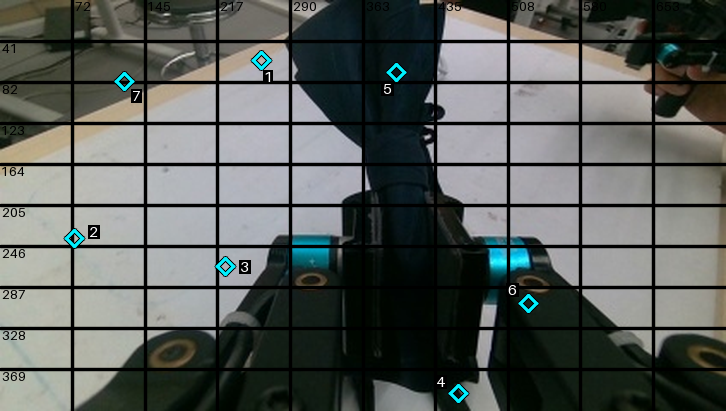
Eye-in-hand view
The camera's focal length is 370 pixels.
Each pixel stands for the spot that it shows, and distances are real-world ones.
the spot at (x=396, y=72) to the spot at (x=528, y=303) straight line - 6.1 centimetres
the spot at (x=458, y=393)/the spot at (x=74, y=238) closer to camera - the spot at (x=458, y=393)
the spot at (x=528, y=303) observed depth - 6.2 centimetres
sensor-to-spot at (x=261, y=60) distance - 47.0 centimetres
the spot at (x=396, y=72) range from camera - 9.2 centimetres
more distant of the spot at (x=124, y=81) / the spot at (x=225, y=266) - the spot at (x=124, y=81)
